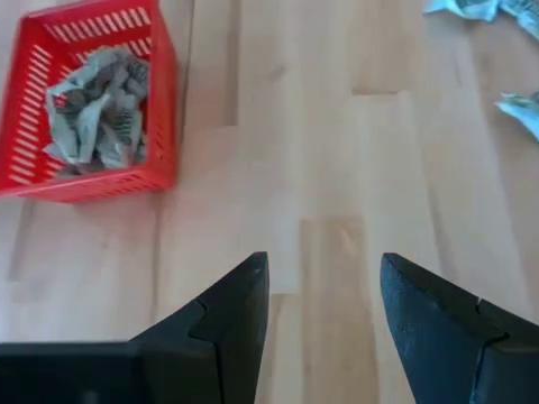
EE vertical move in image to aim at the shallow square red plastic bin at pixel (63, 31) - up
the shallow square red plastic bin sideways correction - left: 8 inches
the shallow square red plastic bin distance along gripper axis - 8 inches
